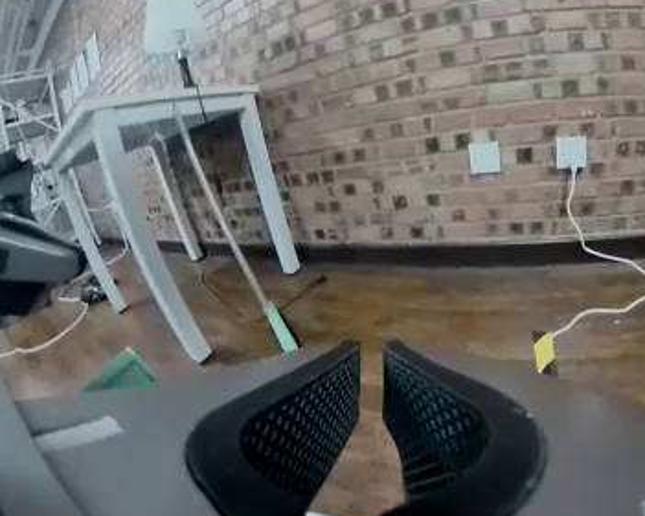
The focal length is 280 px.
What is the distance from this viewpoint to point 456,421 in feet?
0.234

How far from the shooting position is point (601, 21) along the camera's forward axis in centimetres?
31.8

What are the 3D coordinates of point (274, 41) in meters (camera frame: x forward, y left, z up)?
(0.797, 0.198, 0.745)

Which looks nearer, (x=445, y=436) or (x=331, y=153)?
(x=445, y=436)

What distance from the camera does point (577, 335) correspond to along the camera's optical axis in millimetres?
495

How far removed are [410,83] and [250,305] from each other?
93.5cm

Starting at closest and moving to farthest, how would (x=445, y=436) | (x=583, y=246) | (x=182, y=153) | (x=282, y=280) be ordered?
1. (x=445, y=436)
2. (x=583, y=246)
3. (x=282, y=280)
4. (x=182, y=153)

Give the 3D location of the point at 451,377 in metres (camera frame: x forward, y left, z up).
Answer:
(0.081, -0.039, -0.040)

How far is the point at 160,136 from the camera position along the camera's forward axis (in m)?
1.102

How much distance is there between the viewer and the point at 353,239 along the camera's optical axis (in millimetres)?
1054

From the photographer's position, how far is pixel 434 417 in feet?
0.266

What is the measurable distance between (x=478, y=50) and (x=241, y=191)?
1.076m

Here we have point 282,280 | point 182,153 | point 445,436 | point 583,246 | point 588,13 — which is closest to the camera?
point 445,436

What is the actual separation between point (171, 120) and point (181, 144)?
670 millimetres

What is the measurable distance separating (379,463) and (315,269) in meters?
0.801

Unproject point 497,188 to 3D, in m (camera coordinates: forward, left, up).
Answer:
(0.703, -0.519, 0.198)

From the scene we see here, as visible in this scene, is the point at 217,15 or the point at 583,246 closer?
the point at 583,246

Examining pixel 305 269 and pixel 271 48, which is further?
pixel 305 269

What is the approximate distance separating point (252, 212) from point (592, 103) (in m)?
1.326

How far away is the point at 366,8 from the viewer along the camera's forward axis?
60.9 centimetres

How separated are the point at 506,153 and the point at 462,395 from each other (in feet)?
2.677

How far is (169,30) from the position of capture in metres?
0.621

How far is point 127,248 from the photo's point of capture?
2178 mm
